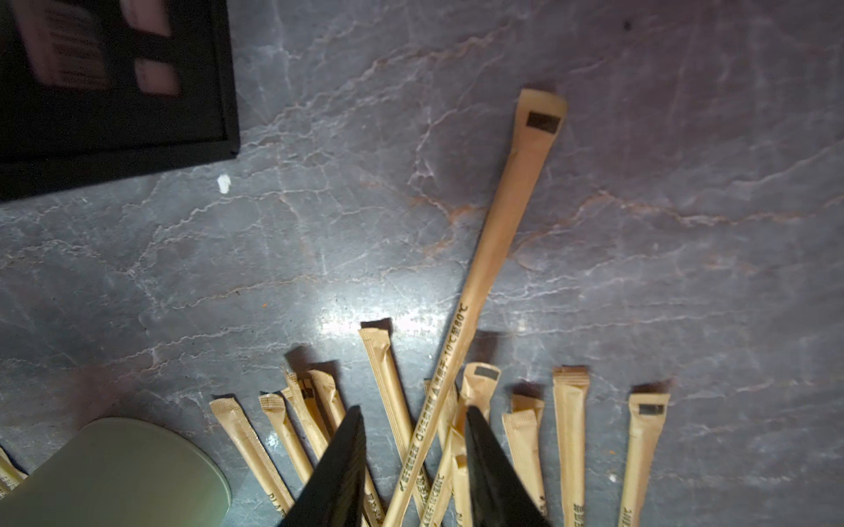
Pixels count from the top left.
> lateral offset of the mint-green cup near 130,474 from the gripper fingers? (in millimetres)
Around 157 mm to the left.
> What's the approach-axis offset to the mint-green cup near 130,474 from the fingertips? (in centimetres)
Around 3.1 cm forward.
